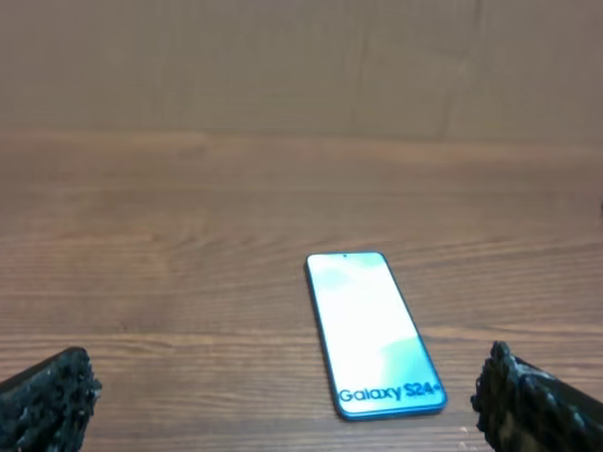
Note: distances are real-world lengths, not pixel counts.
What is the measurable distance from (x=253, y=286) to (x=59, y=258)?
17.8 centimetres

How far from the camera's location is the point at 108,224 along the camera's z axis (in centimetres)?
40.9

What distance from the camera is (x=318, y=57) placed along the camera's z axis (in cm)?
56.3

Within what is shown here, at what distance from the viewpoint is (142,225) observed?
41.1cm

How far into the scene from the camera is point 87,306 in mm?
319

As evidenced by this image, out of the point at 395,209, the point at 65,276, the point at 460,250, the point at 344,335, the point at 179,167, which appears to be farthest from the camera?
the point at 179,167

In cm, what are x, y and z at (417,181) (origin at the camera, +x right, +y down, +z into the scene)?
(15.0, -5.7, 52.9)

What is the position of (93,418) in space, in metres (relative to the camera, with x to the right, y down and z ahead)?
(-0.129, 0.120, 0.249)

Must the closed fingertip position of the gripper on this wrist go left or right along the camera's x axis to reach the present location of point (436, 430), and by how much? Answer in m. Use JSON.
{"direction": "right", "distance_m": 0.090}

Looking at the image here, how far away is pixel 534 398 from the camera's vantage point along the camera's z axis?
3.09 inches

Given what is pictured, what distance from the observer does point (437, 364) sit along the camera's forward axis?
0.994 feet

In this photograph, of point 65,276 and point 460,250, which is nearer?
point 65,276

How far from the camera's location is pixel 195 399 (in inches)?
10.41

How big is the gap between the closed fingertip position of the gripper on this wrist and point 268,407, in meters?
0.190

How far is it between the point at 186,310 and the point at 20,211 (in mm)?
233

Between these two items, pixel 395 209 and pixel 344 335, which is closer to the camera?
pixel 344 335

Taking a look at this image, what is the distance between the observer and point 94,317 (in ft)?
1.023

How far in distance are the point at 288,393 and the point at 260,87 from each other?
0.437 m

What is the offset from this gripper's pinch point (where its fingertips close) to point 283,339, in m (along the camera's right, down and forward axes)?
(-0.011, 0.052, 0.214)

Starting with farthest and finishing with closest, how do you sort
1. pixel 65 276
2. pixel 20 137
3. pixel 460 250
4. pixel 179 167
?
pixel 20 137 → pixel 179 167 → pixel 460 250 → pixel 65 276

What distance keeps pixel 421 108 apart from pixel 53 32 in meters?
0.515

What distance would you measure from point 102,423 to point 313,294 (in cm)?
17.6

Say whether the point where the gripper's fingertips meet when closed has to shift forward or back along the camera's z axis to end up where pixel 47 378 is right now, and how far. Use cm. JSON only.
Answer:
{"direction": "back", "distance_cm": 1.7}

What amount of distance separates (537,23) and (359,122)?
0.900 feet

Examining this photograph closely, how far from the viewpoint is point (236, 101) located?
586 millimetres

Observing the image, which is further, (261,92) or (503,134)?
(503,134)

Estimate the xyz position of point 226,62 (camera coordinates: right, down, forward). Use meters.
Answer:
(-0.102, -0.224, 0.554)
